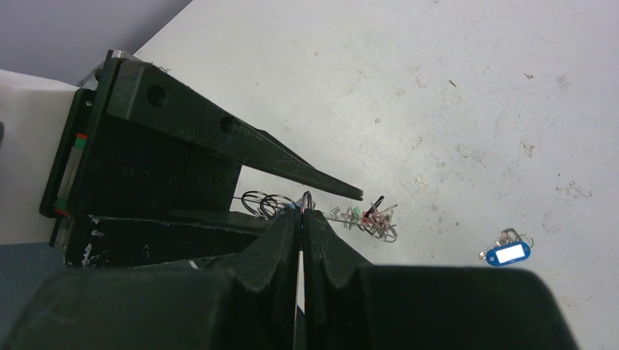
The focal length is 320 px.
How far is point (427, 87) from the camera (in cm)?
42.6
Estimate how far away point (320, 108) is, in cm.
45.1
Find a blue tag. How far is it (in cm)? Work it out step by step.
Position in the image: (510, 253)
Edge pixels: (486, 260), (529, 247)
Span in pixels = sqrt((529 - 486)^2 + (260 - 247)^2) = 45 px
Actual span: about 5.1 cm
Distance from the camera = focal length * actual span / span in pixels = 320 * 5.1 / 45 = 36.3 cm
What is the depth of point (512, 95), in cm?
40.3
